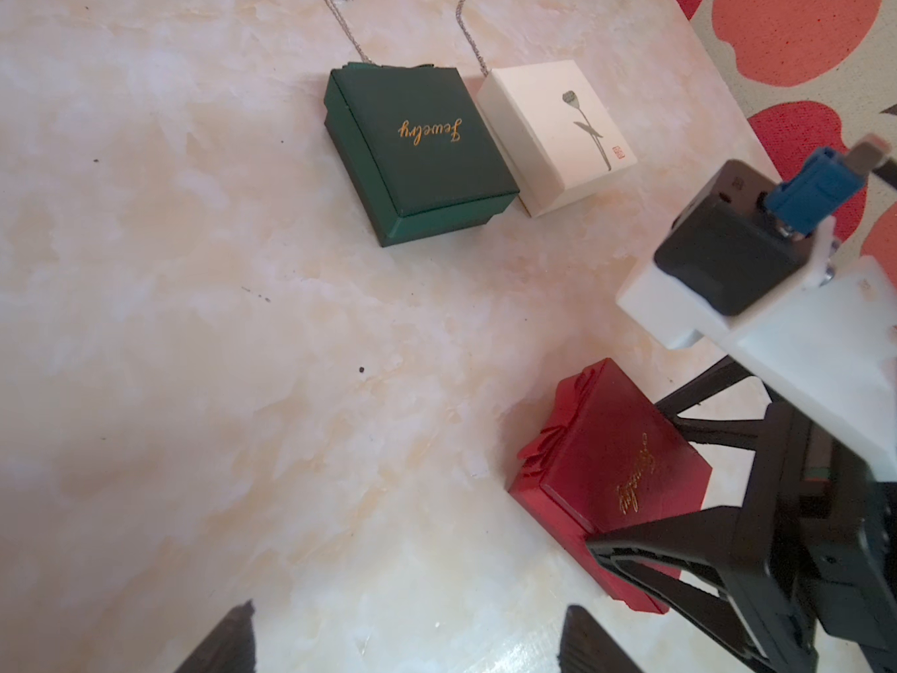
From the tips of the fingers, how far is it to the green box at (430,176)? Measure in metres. 0.199
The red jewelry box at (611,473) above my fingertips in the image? yes
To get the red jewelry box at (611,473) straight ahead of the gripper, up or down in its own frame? down
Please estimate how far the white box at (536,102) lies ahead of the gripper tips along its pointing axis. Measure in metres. 0.271
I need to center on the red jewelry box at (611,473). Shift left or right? right
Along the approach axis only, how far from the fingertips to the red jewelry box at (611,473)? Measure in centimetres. 10.7
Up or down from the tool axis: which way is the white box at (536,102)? up
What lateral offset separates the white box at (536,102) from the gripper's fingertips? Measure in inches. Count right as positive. 3.2
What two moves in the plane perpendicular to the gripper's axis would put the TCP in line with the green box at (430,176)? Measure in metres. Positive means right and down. [0.010, -0.069]
